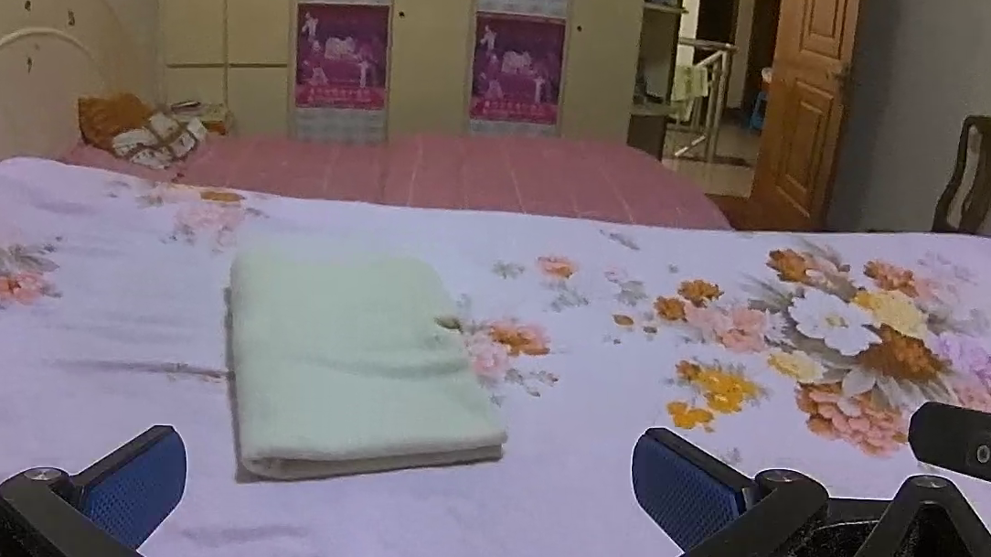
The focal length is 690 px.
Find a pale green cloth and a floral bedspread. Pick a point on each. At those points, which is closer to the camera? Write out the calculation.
Pale green cloth: at (362, 360), depth ≈ 51.0 cm
Floral bedspread: at (580, 491), depth ≈ 42.9 cm
Comparison: 42.9 < 51.0
Answer: floral bedspread
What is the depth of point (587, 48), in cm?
269.1
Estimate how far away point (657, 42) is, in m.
2.980
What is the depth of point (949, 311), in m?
0.692
